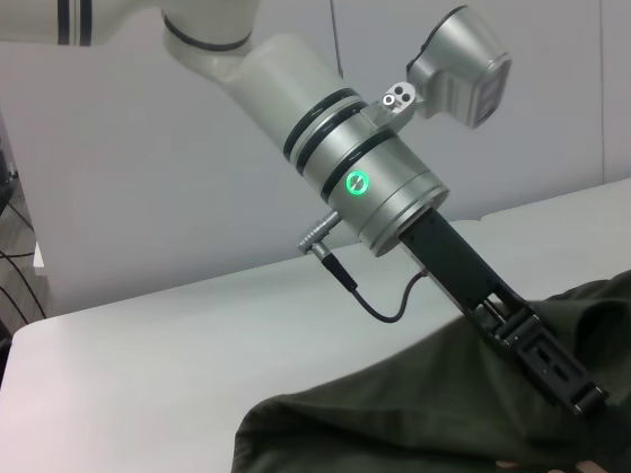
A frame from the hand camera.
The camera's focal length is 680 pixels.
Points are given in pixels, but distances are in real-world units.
Question: Pixel x=533, y=247 from pixel x=242, y=357, distance? Reply in plain English.
Answer: It's about 37.7 cm.

Question: Range to pixel x=360, y=52? Reply in plain English.
Answer: Around 86.8 cm.

Question: What's the camera's distance to pixel x=259, y=279? Reply in plain English.
Answer: It's about 84.5 cm away.

Question: How far from the camera would you say pixel x=292, y=467 is? Reply in plain English.
Answer: Depth: 46.4 cm.

Question: Between pixel x=40, y=225 and pixel x=242, y=357, which is nearer the lens? Reply in plain English.
Answer: Closer: pixel x=242, y=357

Question: Need depth of pixel x=533, y=247 from the camera. Reply in plain English.
Answer: It's roughly 81.0 cm from the lens.

Question: Please give distance of pixel x=259, y=279 from pixel x=206, y=393. Reply in plain English.
Answer: Looks like 26.1 cm.

